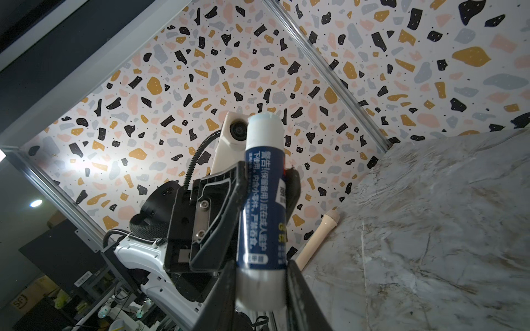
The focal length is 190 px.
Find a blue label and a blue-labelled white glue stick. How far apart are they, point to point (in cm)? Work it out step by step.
Blue label: at (262, 222), depth ≈ 8.9 cm
Blue-labelled white glue stick: at (262, 262), depth ≈ 8.4 cm
Difference in the image plane ≈ 1.6 cm
Depth difference = 8.9 − 8.4 = 0.5 cm
Distance = √(difference in the image plane² + depth difference²) = √(1.6² + 0.5²) = 1.7 cm
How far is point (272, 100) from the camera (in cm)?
77.1
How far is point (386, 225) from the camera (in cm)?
48.3
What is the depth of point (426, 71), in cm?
50.3
